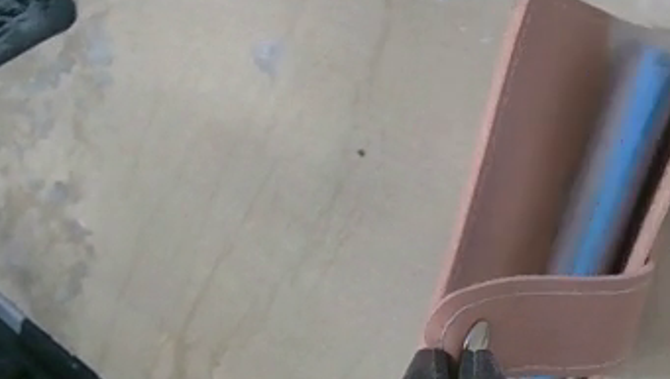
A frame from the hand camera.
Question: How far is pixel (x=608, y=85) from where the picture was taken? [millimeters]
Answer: approximately 229 millimeters

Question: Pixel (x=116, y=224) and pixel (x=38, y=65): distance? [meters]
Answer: approximately 0.092 meters

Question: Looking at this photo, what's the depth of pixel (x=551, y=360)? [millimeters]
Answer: approximately 155 millimeters

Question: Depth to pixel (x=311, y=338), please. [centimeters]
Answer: approximately 32.9 centimeters

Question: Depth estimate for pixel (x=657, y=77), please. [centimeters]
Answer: approximately 21.5 centimeters

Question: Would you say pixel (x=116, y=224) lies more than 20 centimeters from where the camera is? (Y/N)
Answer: Y

